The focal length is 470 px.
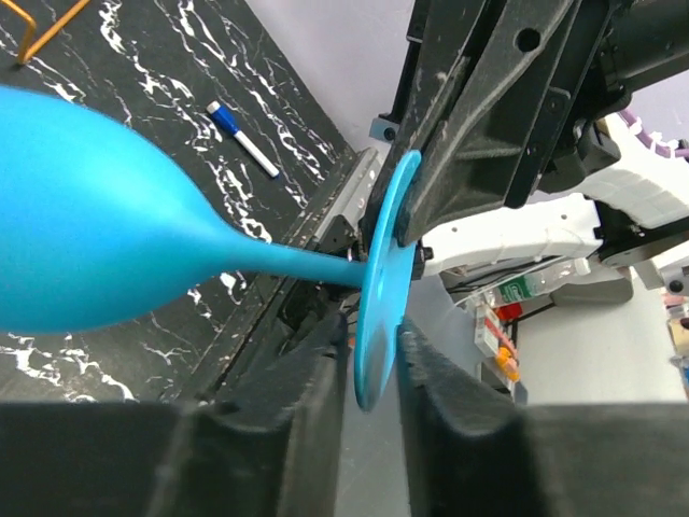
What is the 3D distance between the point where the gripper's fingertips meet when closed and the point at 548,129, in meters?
0.10

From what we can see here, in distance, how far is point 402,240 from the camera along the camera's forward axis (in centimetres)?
13.7

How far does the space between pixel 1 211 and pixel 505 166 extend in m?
0.16

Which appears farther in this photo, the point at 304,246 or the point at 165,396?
the point at 304,246

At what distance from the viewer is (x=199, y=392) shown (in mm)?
422

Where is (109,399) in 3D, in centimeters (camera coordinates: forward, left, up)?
(36.2, 17.8, -10.7)

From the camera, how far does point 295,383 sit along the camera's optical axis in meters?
0.09

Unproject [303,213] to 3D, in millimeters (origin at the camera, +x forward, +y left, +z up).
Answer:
(607, 52, 57)

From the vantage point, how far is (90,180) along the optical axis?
112 millimetres

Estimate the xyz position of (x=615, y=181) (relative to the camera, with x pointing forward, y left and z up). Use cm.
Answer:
(37.0, -22.5, 6.4)

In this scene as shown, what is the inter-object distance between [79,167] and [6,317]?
1.53 inches

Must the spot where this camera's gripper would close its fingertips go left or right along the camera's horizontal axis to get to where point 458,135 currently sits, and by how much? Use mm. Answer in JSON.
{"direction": "right", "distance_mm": 27}

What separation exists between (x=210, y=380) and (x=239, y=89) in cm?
35.1

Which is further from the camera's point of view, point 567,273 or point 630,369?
point 630,369

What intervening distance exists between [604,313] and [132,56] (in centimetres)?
296.3

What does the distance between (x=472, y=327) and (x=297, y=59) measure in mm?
573

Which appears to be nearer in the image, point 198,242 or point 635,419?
point 635,419

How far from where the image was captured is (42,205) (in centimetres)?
10.6

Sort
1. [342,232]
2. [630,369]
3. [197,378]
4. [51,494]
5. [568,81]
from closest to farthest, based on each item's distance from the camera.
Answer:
[51,494] → [568,81] → [197,378] → [342,232] → [630,369]

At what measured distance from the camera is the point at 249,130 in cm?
57.2

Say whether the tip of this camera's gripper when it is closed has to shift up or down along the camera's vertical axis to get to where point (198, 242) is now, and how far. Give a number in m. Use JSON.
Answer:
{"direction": "up", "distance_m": 0.023}

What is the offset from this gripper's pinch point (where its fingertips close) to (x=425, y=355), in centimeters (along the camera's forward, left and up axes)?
(-4.5, -1.0, -0.3)

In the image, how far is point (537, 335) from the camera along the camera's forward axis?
116.36 inches

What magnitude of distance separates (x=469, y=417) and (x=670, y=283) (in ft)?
3.03

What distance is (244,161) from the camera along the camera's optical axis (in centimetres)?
55.2

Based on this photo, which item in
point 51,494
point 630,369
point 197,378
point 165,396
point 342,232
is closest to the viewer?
point 51,494

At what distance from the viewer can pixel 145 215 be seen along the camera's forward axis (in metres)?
0.12
